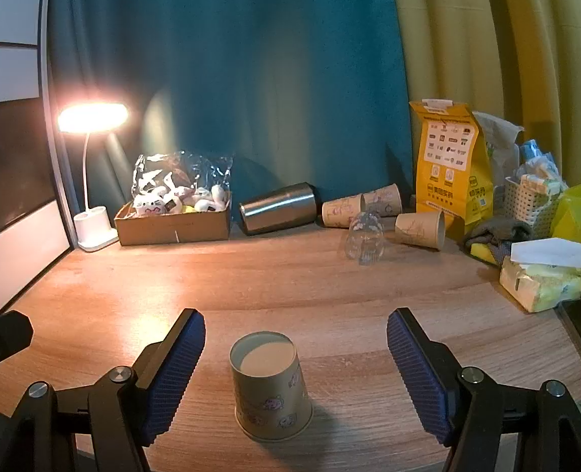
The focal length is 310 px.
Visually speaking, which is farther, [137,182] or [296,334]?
[137,182]

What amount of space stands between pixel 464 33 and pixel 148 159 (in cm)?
77.4

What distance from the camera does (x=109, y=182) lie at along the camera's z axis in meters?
0.653

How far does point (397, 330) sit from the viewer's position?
10.6 centimetres

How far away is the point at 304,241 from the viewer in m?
0.597

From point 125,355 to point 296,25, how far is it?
666 millimetres

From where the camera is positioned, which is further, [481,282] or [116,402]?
[481,282]

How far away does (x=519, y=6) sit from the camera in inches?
16.26

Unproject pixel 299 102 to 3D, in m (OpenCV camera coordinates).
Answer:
(0.019, -0.289, 0.629)

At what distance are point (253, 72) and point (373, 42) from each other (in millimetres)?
275

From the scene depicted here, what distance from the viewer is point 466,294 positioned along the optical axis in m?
0.386

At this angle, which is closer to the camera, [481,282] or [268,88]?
[481,282]

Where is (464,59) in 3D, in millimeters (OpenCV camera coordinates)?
(393, -399, 541)

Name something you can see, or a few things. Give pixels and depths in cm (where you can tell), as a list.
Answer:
- brown paper cup [271, 386]: 20.8 cm
- wooden table [351, 293]: 43.0 cm
- clear plastic cup [365, 242]
- lit desk lamp [93, 224]: 62.2 cm

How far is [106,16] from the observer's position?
478 millimetres

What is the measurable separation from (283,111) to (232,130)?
4.76 inches

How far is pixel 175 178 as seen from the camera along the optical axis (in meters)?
0.642

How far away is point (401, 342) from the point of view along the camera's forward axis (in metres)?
0.100
